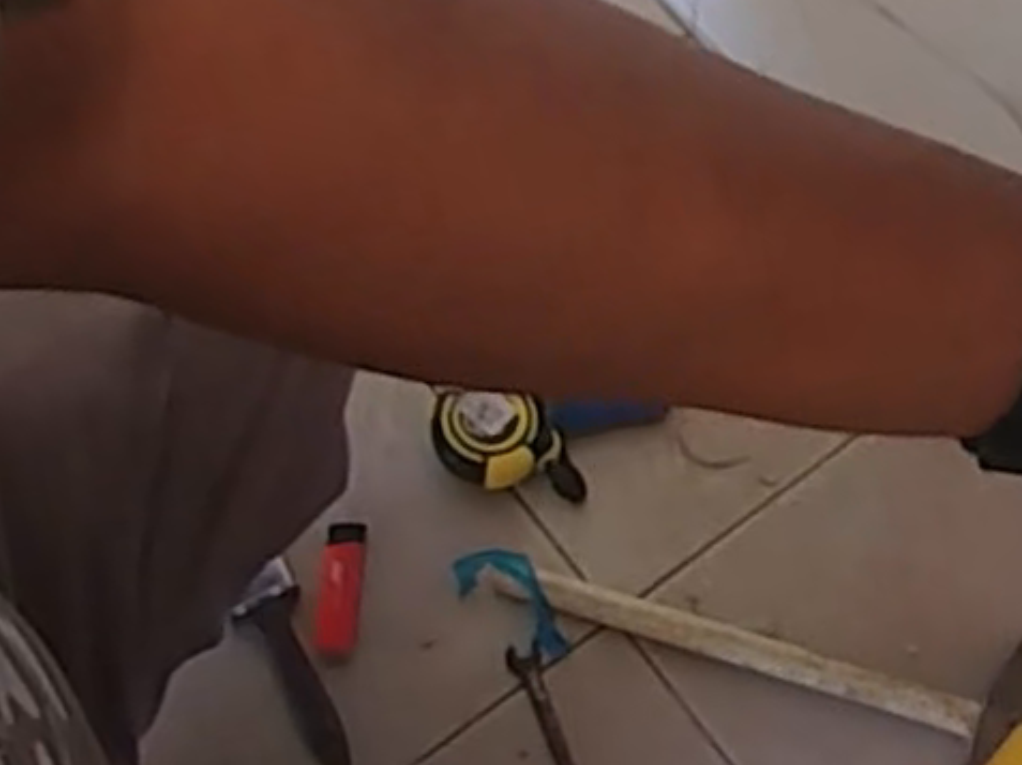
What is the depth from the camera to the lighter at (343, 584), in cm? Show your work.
Edge pixels: (346, 521), (331, 662)
True size parallel to the image plane ≈ 8.7 cm
Size in pixels = √((346 - 331)² + (662 - 521)²) = 142 px
Focal length ≈ 1470 px
Depth = focal length · true size / size in pixels = 1470 · 8.7 / 142 = 90.1 cm
